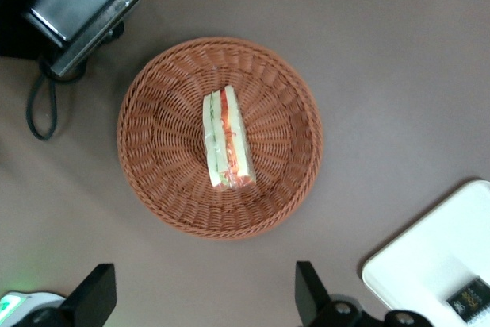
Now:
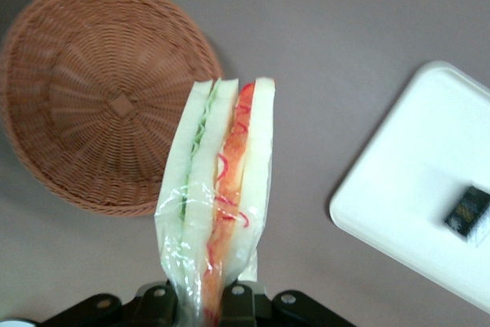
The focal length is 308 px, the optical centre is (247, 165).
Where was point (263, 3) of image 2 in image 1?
[366, 92]
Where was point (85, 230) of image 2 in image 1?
[145, 232]
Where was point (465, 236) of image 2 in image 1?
[465, 321]
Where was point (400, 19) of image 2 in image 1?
[467, 137]
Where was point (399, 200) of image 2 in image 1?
[419, 275]
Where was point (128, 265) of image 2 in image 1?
[174, 271]
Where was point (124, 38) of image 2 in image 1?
[242, 86]
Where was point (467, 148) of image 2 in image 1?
[485, 250]
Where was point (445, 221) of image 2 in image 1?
[450, 301]
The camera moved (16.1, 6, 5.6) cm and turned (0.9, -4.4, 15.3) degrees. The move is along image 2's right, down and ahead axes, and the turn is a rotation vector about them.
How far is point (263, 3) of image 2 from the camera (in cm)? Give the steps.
Same point in image 1: (366, 92)
Lens distortion: small
Without the rotation = (366, 92) rotated by (-0.9, 4.4, -15.3) degrees = (369, 62)
Shift in x = 369 - 263 = 106 px
Pixels from centre = 369 - 247 = 122 px
Depth = (focal length * move right - pixels from centre * move ahead) / shift = (308 * 16.1 - 122 * 5.6) / 106 = (4958.8 - 683.2) / 106 = 4275.6 / 106 = 40.3 cm
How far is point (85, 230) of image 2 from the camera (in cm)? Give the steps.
Same point in image 1: (145, 232)
Lens distortion: small
Without the rotation = (145, 232) rotated by (-0.9, 4.4, -15.3) degrees = (191, 257)
Shift in x = 191 - 85 = 106 px
Pixels from centre = 191 - 247 = -56 px
Depth = (focal length * move right - pixels from centre * move ahead) / shift = (308 * 16.1 - (-56) * 5.6) / 106 = (4958.8 - (-313.6)) / 106 = 5272.4 / 106 = 49.7 cm
